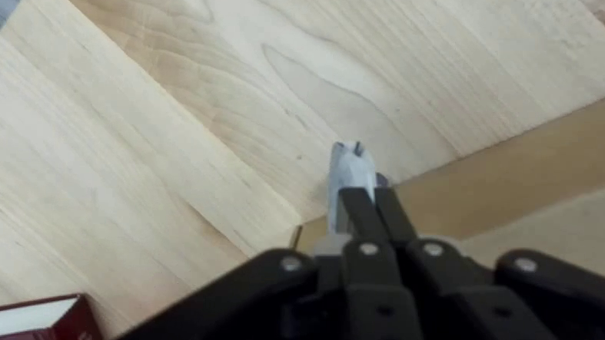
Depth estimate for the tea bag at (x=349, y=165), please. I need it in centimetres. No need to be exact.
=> 20 centimetres.
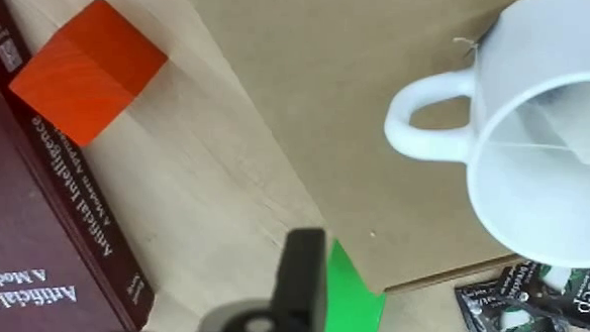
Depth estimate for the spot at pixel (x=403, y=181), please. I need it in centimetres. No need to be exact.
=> 36 centimetres.
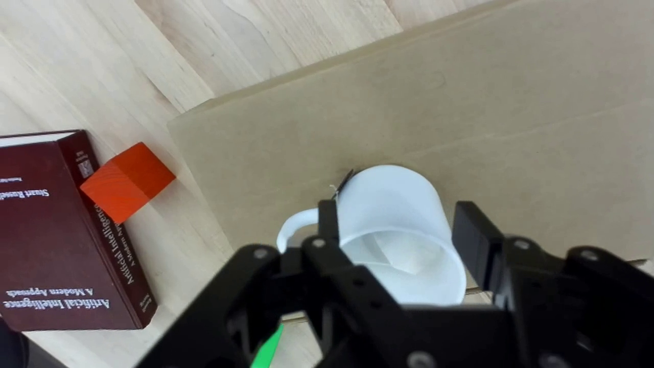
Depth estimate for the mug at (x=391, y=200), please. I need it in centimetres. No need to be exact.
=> 22 centimetres.
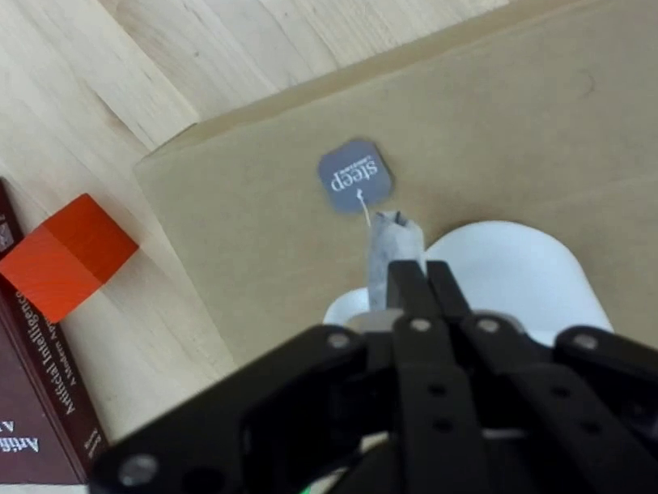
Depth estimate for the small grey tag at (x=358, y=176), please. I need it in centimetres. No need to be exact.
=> 26 centimetres.
